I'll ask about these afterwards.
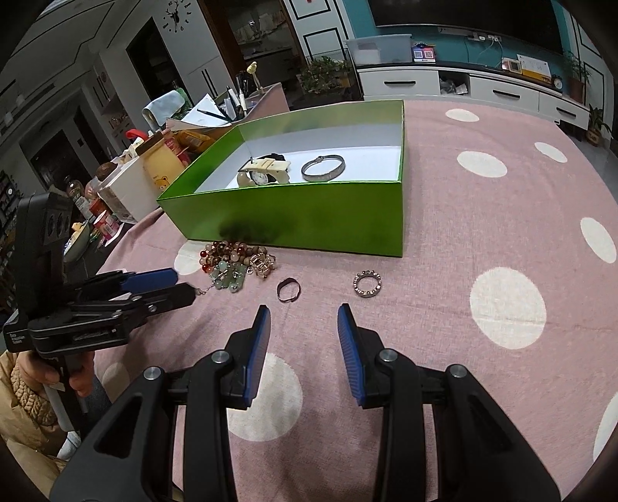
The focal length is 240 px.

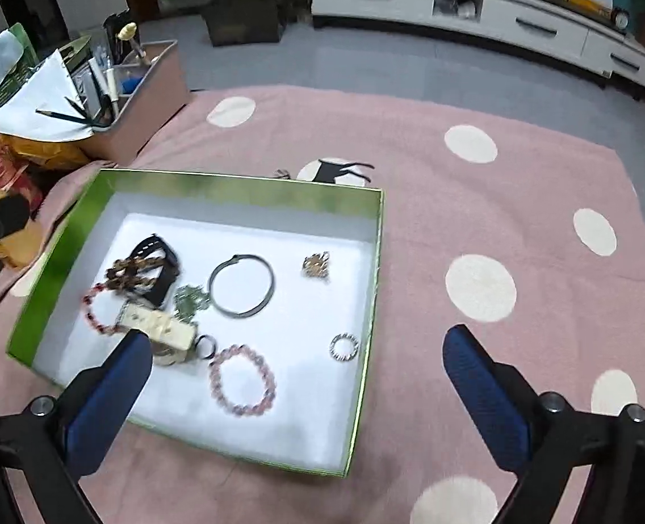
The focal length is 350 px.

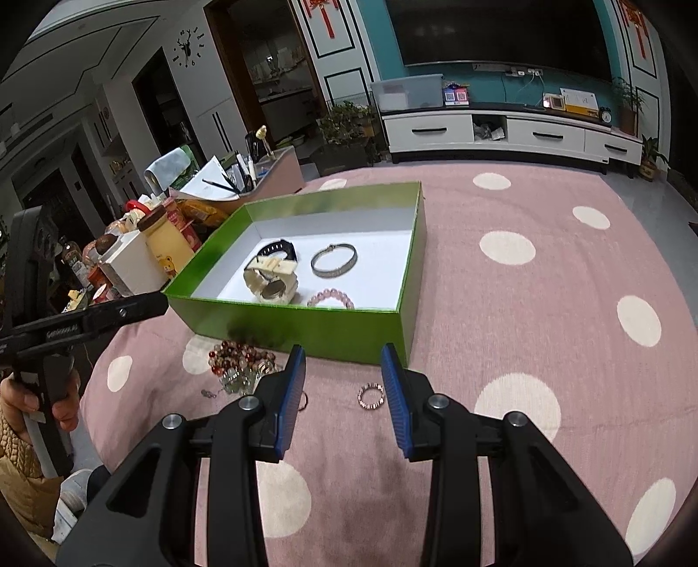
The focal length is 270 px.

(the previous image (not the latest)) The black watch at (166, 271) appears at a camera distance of 11 inches.
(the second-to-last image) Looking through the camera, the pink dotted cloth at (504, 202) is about 14 inches away.
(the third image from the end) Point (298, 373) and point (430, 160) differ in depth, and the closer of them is point (298, 373).
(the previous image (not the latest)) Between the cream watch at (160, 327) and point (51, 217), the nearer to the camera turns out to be the cream watch at (160, 327).
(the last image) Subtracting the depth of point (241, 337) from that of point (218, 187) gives 8 inches.
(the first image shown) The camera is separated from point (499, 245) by 6 inches.
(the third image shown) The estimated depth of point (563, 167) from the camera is 50 inches.
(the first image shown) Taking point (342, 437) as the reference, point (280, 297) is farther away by 3 inches.
